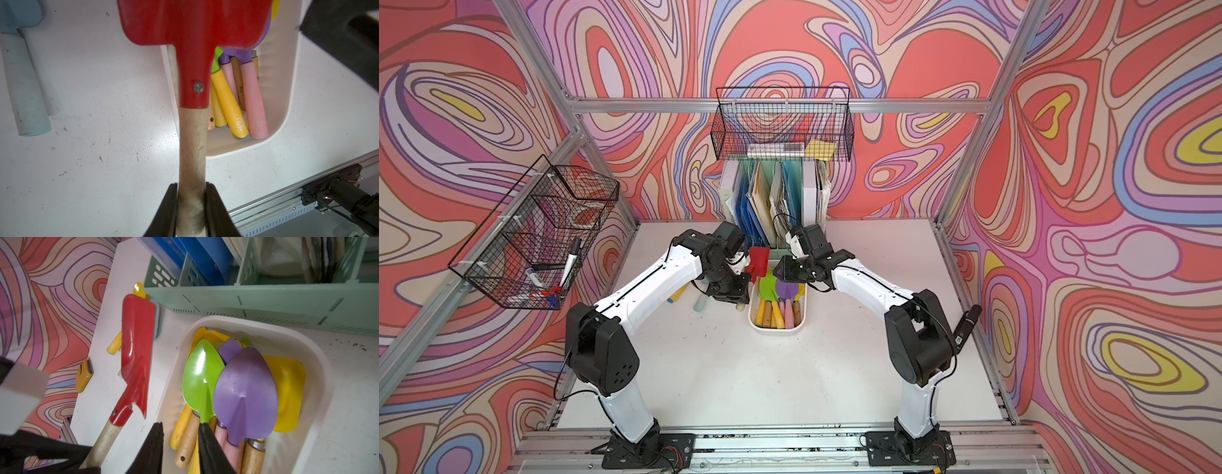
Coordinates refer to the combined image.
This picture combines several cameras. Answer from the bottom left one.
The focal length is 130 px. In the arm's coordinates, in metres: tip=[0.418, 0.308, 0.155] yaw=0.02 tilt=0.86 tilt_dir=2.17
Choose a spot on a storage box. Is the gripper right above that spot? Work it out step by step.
Storage box: pixel (319, 364)
Spot straight below the gripper: (223, 412)
Gap right in the picture ~ 0.094 m
Gap up in the picture ~ 0.048 m
Picture right, in the arm's axes = (cos(yaw), sin(yaw)) = (cos(0.02), sin(0.02)) = (1.000, 0.020)
Picture up, in the arm's axes = (-sin(yaw), cos(yaw)) = (-0.020, 1.000)
Move = gap right * picture right + gap up * picture up = 0.094 * (1.000, 0.020) + 0.048 * (-0.020, 1.000) = (0.093, 0.050) m
Target = tip + move = (0.418, 0.308) + (0.093, 0.050) = (0.511, 0.358) m
Length of the move = sqrt(0.093**2 + 0.050**2) = 0.106 m
Lined up (within 0.02 m)? 0.106 >= 0.02, so no
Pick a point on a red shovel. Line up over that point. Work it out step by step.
Red shovel: pixel (137, 351)
Spot straight below the gripper: (223, 412)
Gap right in the picture ~ -0.044 m
Gap up in the picture ~ 0.058 m
Picture right, in the arm's axes = (cos(yaw), sin(yaw)) = (cos(0.02), sin(0.02)) = (1.000, 0.020)
Picture up, in the arm's axes = (-sin(yaw), cos(yaw)) = (-0.020, 1.000)
Move = gap right * picture right + gap up * picture up = -0.044 * (1.000, 0.020) + 0.058 * (-0.020, 1.000) = (-0.045, 0.057) m
Target = tip + move = (0.418, 0.308) + (-0.045, 0.057) = (0.373, 0.365) m
Length of the move = sqrt((-0.045)**2 + 0.057**2) = 0.073 m
Lined up before moving (within 0.02 m)? 0.073 >= 0.02, so no
